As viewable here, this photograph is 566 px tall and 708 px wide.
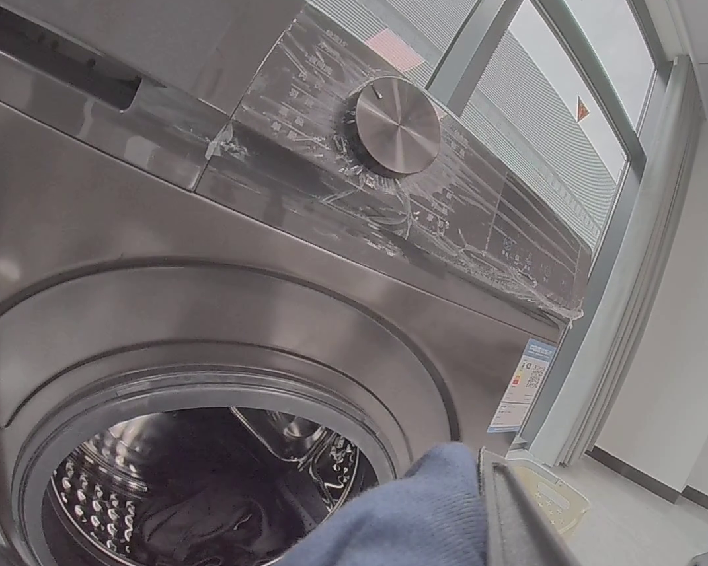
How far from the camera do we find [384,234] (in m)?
0.211

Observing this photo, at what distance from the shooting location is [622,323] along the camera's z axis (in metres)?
1.494

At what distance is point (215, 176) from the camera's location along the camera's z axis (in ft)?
0.554

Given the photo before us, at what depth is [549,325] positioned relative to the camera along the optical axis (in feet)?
1.033

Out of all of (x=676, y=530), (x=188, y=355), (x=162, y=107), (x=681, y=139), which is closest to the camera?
(x=162, y=107)

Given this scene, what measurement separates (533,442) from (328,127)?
6.585ft

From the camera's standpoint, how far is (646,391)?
5.485 ft

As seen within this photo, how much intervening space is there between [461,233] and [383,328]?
3.36 inches

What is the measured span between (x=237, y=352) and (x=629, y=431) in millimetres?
2577

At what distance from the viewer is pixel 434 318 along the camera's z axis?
249 mm

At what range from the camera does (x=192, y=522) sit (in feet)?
1.195

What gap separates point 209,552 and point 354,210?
0.430m

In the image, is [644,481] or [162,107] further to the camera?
[644,481]

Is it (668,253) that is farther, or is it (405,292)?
(668,253)

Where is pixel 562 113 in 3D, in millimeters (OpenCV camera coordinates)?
(908, -801, 1269)

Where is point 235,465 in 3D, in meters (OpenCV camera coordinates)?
(-0.180, 0.254, 0.466)

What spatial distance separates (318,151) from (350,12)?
99.7 cm

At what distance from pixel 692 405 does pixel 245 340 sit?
2.569m

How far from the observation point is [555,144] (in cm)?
129.9

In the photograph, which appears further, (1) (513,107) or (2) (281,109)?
(1) (513,107)

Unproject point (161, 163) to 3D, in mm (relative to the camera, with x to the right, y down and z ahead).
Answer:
(-95, -55, 158)

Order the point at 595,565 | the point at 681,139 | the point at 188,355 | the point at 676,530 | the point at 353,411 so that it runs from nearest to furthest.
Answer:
the point at 188,355, the point at 353,411, the point at 595,565, the point at 676,530, the point at 681,139

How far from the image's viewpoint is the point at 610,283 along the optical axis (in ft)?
5.030
